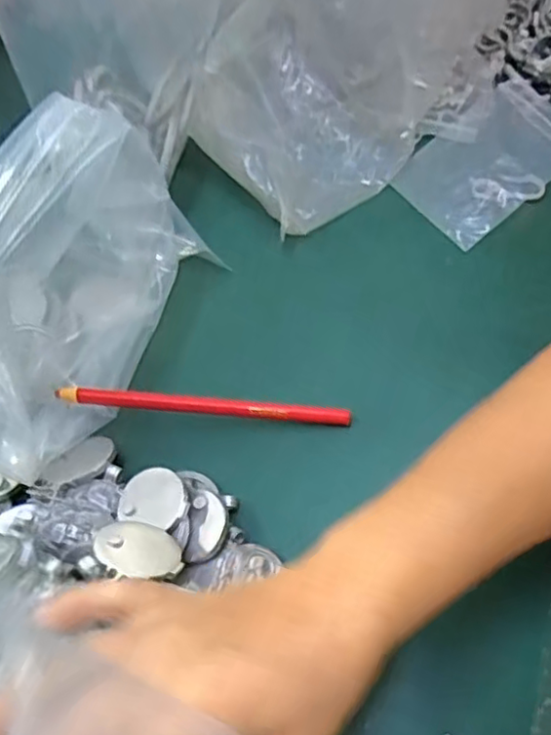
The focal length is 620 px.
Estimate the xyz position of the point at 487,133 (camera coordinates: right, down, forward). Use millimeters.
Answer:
(154, -154, 463)

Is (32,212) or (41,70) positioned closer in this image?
(32,212)

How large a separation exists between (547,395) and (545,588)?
126mm

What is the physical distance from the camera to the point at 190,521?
333 millimetres

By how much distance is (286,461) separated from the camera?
0.380 metres

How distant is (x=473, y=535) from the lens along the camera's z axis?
0.731 ft

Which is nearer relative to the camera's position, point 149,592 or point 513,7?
point 149,592

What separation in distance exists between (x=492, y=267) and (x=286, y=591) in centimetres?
27.7

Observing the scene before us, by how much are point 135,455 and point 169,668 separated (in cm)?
19.2

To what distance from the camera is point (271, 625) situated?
0.212 metres

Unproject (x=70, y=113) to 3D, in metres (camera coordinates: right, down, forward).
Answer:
(-0.085, -0.104, 0.349)

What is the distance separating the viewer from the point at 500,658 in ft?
0.932

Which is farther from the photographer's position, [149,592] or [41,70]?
[41,70]

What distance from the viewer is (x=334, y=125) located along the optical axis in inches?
18.63

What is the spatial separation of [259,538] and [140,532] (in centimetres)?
7.3

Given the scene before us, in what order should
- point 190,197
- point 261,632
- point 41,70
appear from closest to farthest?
point 261,632, point 41,70, point 190,197

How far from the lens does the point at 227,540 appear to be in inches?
13.01

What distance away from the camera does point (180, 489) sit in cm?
34.0

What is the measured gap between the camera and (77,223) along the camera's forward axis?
0.380 metres

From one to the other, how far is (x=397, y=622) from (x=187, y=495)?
155mm

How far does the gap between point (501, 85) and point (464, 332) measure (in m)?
0.201

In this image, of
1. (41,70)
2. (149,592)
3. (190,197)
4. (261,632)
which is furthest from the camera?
(190,197)

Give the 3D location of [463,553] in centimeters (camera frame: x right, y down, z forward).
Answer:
(7.3, 7.4, 22.1)
